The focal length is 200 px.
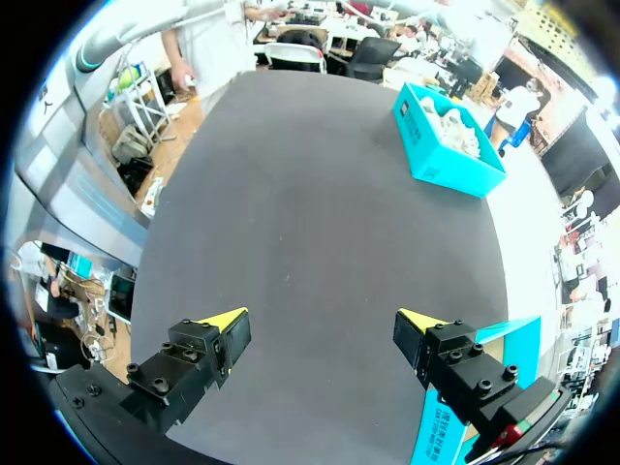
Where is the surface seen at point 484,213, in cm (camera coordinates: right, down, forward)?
(52.7, -8.1, 51.1)

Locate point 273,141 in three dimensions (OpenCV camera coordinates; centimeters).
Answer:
(-13.1, -25.4, 48.5)

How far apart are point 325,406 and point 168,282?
38.7 cm

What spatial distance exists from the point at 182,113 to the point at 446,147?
249.9cm

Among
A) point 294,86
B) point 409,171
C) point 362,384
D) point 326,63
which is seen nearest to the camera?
point 362,384

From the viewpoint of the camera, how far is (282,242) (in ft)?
1.267

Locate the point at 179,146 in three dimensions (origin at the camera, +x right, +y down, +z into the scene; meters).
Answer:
(-1.294, -0.824, 1.364)

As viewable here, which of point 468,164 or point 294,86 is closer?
point 468,164

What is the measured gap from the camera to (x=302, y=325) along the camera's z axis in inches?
13.13

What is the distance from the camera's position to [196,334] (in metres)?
0.064

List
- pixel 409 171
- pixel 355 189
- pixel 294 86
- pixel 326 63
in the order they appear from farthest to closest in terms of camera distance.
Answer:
pixel 326 63
pixel 294 86
pixel 409 171
pixel 355 189

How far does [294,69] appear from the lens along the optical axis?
1084 mm

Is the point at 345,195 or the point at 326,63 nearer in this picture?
the point at 345,195

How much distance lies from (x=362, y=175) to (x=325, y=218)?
0.516 feet

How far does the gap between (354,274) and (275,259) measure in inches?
5.94

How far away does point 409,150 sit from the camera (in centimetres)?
51.8

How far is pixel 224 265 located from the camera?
353 millimetres

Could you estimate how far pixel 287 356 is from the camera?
309 mm

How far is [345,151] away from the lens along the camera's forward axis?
501mm

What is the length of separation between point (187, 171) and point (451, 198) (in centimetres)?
72.9

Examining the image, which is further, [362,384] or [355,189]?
[355,189]

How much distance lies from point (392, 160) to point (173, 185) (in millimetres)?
586

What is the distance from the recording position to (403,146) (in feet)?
1.804
